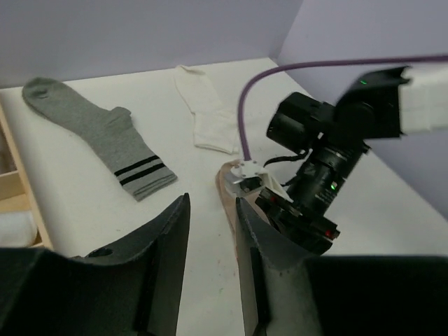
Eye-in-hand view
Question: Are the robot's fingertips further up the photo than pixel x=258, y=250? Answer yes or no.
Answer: Yes.

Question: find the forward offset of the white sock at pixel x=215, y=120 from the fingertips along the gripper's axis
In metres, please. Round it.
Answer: 0.36 m.

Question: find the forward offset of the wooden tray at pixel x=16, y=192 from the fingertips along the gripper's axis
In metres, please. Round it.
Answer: 0.12 m.

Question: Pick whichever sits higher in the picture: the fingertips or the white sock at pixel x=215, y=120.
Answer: The white sock at pixel x=215, y=120.

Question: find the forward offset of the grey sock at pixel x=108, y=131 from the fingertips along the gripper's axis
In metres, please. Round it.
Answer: 0.27 m.

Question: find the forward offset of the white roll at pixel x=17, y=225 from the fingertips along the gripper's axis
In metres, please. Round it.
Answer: 0.06 m.

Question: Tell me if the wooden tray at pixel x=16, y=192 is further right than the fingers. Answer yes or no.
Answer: No.

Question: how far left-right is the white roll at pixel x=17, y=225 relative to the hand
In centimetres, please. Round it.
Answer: Left 22 cm.

